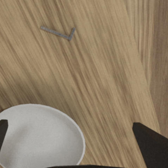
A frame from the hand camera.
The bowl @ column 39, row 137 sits 296 mm from the camera.
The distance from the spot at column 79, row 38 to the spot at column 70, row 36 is 12 mm.
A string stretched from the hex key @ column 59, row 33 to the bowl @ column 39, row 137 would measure 178 mm.
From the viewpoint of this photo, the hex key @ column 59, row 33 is 227 mm away.
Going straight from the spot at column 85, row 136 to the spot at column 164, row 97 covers 1142 mm.
